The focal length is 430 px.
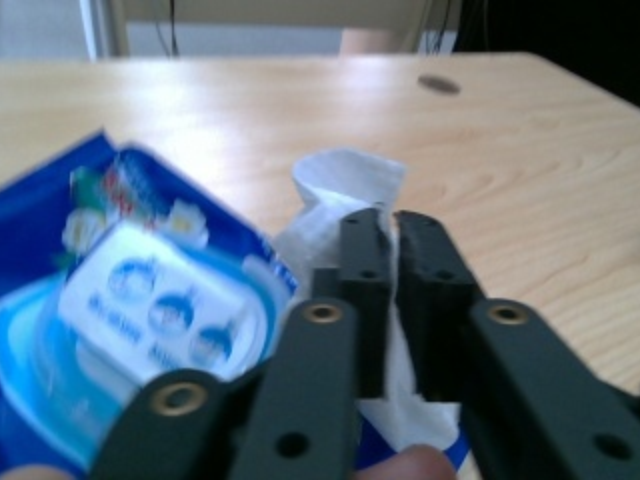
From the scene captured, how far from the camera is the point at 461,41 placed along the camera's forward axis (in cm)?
143.0

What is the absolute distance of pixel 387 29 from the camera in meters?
1.79

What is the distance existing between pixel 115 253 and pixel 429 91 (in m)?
0.39

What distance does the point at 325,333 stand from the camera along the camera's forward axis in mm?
68

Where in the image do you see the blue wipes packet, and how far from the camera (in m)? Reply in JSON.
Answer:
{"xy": [71, 309], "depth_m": 0.150}

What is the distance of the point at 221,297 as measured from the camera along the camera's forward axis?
0.16m

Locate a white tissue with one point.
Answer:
[345,185]

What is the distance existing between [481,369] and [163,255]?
0.419 ft

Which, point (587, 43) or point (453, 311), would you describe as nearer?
point (453, 311)

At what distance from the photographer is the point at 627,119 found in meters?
0.49

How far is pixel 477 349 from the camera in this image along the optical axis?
6.8 cm

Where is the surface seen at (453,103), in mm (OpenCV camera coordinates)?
(137, -141, 438)

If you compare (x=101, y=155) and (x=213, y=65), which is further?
(x=213, y=65)

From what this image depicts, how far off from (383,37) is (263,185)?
182.5cm

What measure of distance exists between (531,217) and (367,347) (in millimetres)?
265

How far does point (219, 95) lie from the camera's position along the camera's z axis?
36.8cm

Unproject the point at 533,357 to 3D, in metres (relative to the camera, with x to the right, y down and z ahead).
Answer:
(0.031, 0.017, 0.060)

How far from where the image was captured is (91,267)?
0.514 feet

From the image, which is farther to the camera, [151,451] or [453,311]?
[453,311]
